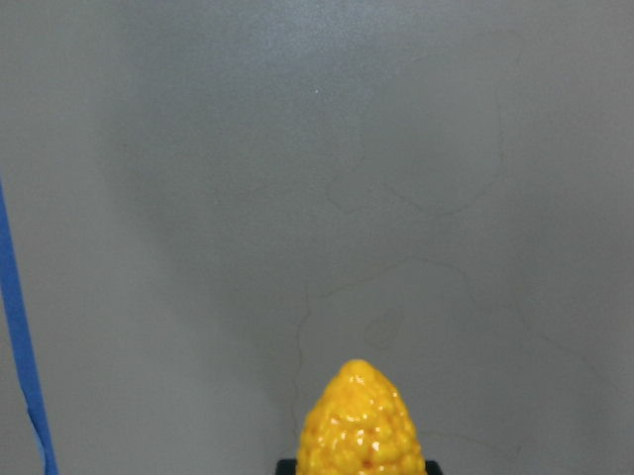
Query: Distance of the spot at pixel (57, 456) from the lens? Reply in plain English.
Result: The scene depth at the spot at pixel (57, 456) is 21.4 cm.
Query: Determine the distance from the spot at pixel (57, 456) to the spot at pixel (561, 329). Reply in plain English.
Result: distance from the spot at pixel (57, 456) to the spot at pixel (561, 329) is roughly 23.7 cm
Query: So how far away from us is the spot at pixel (105, 317) in this picture? Reply in plain English.
Result: The camera is separated from the spot at pixel (105, 317) by 21.2 cm.
Query: Please report the distance between the lens and the spot at pixel (260, 238). Reply in plain English.
Result: As far as I can tell, the spot at pixel (260, 238) is 20.7 cm from the camera.
Query: Check whether the distance from the camera to the spot at pixel (35, 87) is below 49 cm.
Result: yes
Query: distance from the spot at pixel (105, 317) to the spot at pixel (492, 355)? Reply in plain English.
Result: The distance of the spot at pixel (105, 317) from the spot at pixel (492, 355) is about 17.6 cm.
